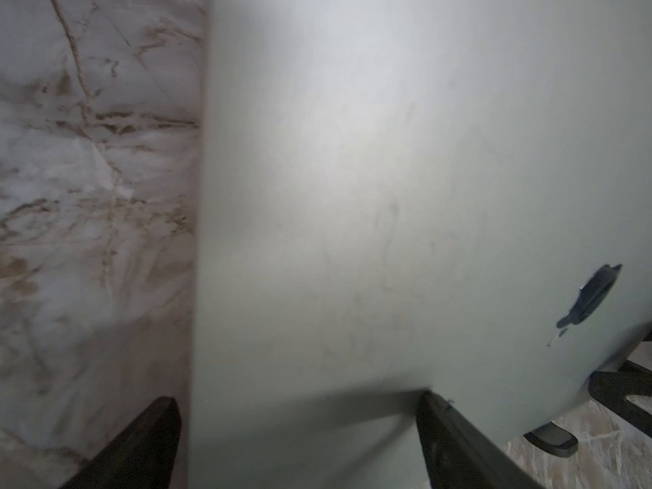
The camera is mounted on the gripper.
Q: Depth estimate for the surface at x=592, y=19, please.
A: 3.5 centimeters B: 23.4 centimeters C: 12.4 centimeters D: 6.6 centimeters
A: D
Q: Now determine: the lid at pixel x=337, y=212 or the surface at x=113, y=193, which is farther from the camera?
A: the lid at pixel x=337, y=212 B: the surface at x=113, y=193
A: B
Q: Please compare the surface at x=545, y=342 and the surface at x=149, y=323 and say which is nearer to the camera.
A: the surface at x=545, y=342 B: the surface at x=149, y=323
A: B
Q: Determine whether the surface at x=104, y=453 is positioned at a distance of less than 2.4 centimeters from the camera.
A: No B: Yes
A: A
Q: What's the 3D distance the surface at x=150, y=245 to the lid at pixel x=337, y=212?
A: 10.8 centimeters B: 7.7 centimeters C: 15.1 centimeters D: 5.5 centimeters
A: A
